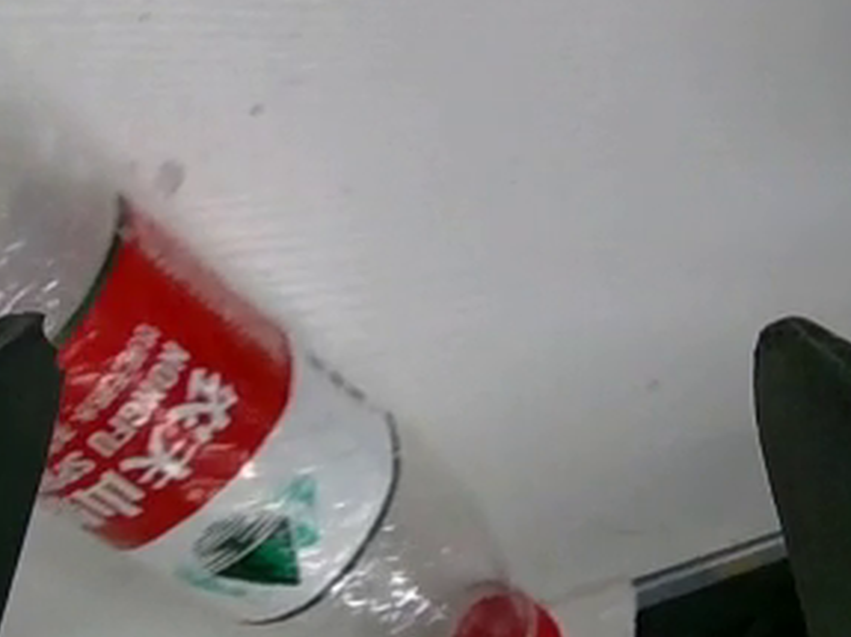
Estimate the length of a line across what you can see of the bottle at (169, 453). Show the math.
True span ≈ 5.7 cm
Edges: (113, 544), (259, 311)
Span in pixels = sqrt((259 - 113)^2 + (544 - 311)^2) = 275 px
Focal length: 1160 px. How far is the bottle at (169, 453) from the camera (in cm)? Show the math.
Depth = focal length * true span / span in pixels = 1160 * 5.7 / 275 = 24.0 cm
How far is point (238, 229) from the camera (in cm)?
29.1
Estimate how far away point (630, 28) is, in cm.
33.3
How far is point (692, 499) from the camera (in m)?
0.40
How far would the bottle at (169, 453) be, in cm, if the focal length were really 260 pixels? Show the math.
Depth = focal length * true span / span in pixels = 260 * 5.7 / 275 = 5.4 cm
